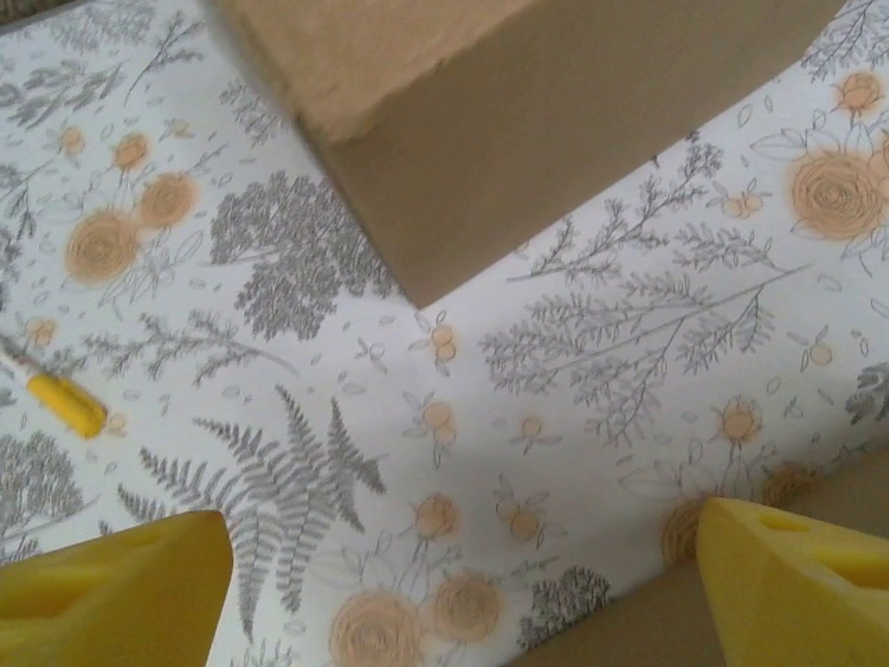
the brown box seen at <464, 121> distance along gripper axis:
6.6 centimetres
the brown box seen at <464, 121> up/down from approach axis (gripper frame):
6.1 centimetres up
